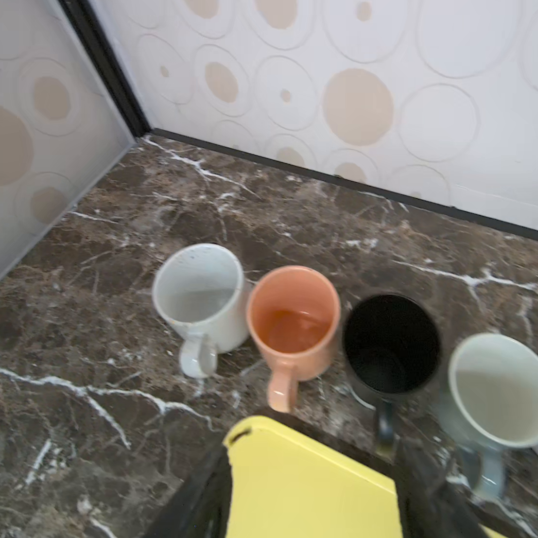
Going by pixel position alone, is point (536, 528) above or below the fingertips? below
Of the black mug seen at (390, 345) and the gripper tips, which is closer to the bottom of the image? the gripper tips
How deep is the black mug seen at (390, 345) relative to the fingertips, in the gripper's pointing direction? 22.8 cm
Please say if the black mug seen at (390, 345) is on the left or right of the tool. right
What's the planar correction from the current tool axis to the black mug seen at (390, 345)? 8.9 cm to the right, then 14.4 cm down
